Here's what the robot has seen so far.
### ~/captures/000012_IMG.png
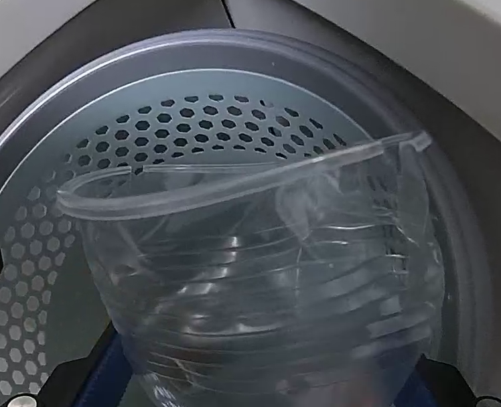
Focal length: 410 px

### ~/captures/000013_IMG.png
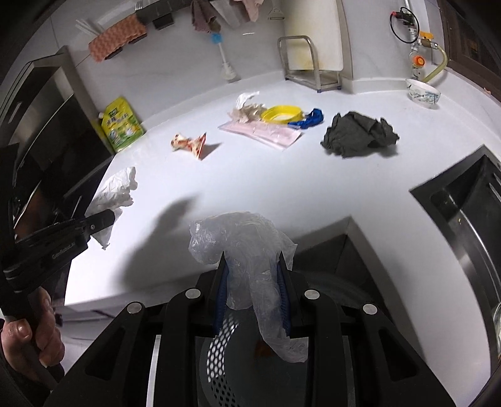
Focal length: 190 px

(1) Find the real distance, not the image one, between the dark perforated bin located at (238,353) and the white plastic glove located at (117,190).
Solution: Roughly 33.5 cm
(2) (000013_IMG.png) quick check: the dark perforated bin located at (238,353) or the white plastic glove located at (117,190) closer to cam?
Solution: The white plastic glove
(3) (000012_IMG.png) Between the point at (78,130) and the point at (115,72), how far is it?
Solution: Roughly 4.3 cm
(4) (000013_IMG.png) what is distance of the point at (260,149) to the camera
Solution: Roughly 29.8 cm
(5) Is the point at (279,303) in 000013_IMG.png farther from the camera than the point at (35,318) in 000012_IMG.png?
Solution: No
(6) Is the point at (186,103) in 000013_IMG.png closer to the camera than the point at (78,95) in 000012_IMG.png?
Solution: No
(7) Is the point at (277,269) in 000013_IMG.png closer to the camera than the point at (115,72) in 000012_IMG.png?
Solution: Yes
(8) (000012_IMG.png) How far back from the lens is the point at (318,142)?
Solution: Roughly 20.3 cm
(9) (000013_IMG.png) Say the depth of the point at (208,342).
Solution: Roughly 22.1 cm
